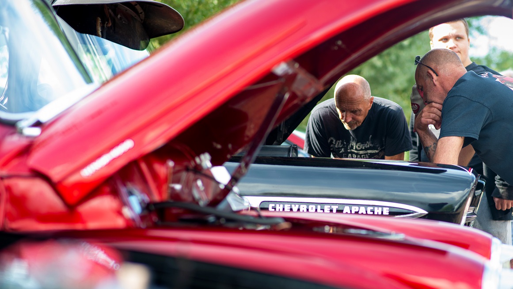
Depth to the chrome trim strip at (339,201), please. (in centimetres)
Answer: Roughly 205 cm.
